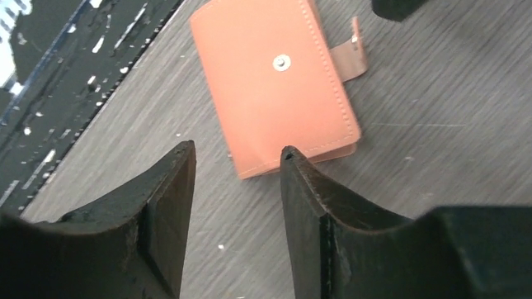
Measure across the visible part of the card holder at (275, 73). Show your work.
Real size ≈ 9.4 cm
Edge pixels: (209, 90), (361, 42)
Size in pixels = √((361 − 209)² + (90 − 42)²) = 159 px
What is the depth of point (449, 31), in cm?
20.0
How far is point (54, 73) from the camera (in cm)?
26.9
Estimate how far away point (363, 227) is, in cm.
6.6
